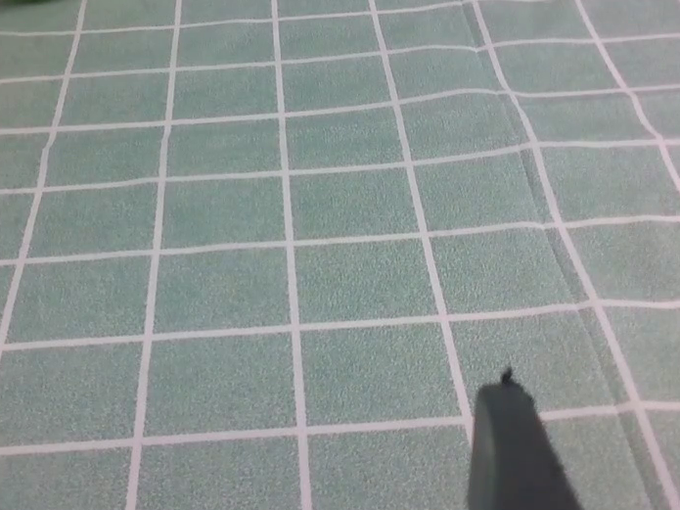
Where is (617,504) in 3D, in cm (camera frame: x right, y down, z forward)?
(7.3, 6.6, 24.2)

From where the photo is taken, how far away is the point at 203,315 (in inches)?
11.34

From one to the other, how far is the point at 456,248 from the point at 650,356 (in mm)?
70

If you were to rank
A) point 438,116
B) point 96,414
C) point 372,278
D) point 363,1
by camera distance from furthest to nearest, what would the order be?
point 363,1 → point 438,116 → point 372,278 → point 96,414

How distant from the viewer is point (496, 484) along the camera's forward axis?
0.09 m

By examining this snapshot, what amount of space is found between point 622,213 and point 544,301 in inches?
2.08

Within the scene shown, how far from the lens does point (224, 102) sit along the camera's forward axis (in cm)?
37.2

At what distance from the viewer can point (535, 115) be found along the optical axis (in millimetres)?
361

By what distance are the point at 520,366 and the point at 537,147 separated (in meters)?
0.11

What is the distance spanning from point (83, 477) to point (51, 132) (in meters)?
0.17

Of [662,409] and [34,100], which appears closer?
[662,409]

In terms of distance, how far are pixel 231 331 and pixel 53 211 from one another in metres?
0.09

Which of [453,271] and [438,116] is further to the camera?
[438,116]

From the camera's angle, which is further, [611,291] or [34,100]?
[34,100]

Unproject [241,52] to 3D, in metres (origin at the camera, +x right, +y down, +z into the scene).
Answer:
(-0.045, -0.092, 0.398)

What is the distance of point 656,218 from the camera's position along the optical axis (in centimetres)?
31.9

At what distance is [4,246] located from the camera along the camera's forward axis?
1.024 ft

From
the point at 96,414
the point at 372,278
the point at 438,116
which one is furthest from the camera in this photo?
the point at 438,116

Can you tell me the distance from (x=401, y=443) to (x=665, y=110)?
0.626 feet

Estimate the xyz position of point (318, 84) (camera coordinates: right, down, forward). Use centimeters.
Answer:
(-0.9, -7.3, 37.9)

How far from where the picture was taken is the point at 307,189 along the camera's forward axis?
0.33 m

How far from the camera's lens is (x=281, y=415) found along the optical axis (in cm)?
26.1

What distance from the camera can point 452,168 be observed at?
1.110ft
